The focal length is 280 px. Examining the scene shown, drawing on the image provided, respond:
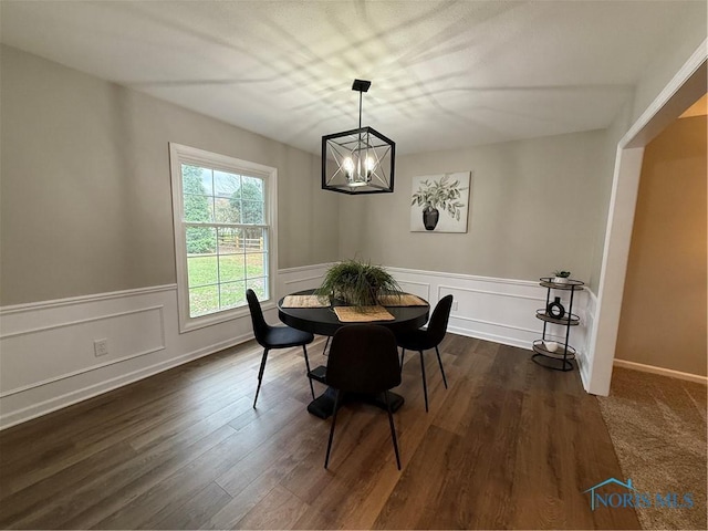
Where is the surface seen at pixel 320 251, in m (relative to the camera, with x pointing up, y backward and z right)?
(0.21, -4.27, -0.51)

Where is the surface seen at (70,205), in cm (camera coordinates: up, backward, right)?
(43, -201, -201)

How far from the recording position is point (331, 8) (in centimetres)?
140

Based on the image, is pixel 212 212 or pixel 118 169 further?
pixel 212 212

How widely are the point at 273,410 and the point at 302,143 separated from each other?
2.96m

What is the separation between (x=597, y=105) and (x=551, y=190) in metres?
0.92

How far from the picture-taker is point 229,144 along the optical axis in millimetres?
2947

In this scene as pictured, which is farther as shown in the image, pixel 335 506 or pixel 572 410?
pixel 572 410

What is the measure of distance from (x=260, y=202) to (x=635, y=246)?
156 inches

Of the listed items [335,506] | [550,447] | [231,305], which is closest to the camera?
[335,506]

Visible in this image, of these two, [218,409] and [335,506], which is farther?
[218,409]

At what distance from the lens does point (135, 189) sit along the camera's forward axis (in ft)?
7.65

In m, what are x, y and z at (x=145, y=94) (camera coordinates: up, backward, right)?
(1.40, -2.33, -1.71)

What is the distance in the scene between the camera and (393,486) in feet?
4.89

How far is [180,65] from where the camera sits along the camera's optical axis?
1.92 m

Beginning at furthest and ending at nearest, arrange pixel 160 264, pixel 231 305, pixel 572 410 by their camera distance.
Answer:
pixel 231 305, pixel 160 264, pixel 572 410

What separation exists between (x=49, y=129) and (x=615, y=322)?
4.35m

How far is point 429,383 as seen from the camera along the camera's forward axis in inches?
99.5

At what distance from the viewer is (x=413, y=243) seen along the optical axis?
3.99 m

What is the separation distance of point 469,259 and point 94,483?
12.3 ft

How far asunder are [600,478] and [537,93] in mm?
2568

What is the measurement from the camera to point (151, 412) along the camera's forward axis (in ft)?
6.68

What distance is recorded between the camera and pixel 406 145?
355cm
